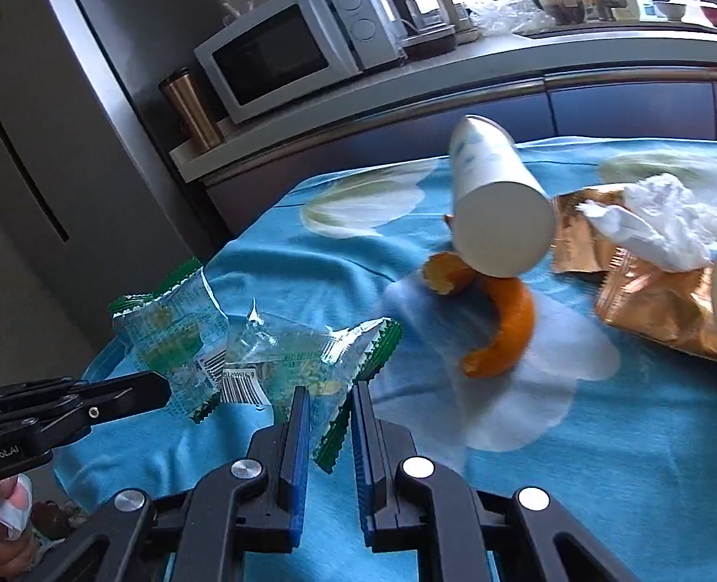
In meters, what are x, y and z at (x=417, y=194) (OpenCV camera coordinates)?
(0.057, -0.092, 0.350)

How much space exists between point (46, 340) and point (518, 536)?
1623mm

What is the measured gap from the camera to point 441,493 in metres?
0.068

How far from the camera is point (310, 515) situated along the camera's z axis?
142mm

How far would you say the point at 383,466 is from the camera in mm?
79

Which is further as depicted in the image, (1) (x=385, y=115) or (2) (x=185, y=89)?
(2) (x=185, y=89)

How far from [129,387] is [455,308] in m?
0.178

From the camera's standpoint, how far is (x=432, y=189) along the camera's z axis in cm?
34.3

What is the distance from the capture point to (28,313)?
1033 mm

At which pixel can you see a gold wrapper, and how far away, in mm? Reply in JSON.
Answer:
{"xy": [652, 304], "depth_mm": 141}

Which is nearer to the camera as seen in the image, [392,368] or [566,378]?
[566,378]

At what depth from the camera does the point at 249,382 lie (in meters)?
0.138

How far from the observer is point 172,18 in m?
0.736

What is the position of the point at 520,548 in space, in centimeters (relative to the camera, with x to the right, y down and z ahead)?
(3.2, 4.8, 5.5)

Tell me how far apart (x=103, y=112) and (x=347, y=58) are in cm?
51.8

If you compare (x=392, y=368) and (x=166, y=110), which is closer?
(x=392, y=368)

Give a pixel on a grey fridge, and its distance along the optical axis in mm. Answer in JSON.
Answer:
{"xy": [48, 64], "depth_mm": 508}

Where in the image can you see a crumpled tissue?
(658,218)

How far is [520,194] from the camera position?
6.05 inches

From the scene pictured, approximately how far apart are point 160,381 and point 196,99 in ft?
2.456
